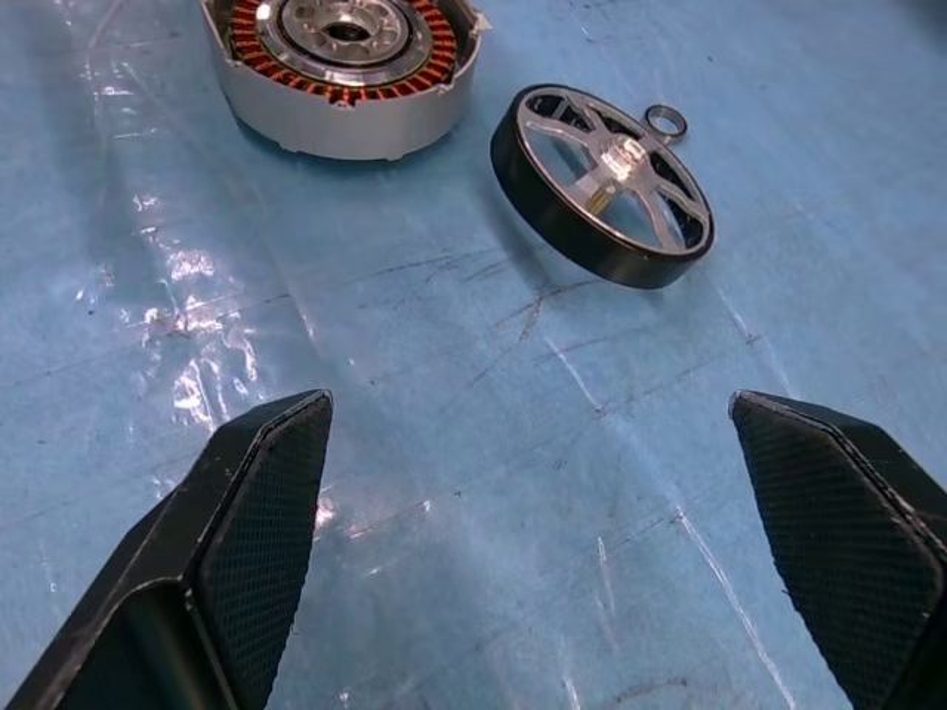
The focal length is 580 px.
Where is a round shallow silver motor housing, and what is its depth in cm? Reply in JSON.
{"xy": [349, 48], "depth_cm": 18.9}
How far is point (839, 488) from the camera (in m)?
0.076
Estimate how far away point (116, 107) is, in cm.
19.6
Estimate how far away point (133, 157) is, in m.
0.188
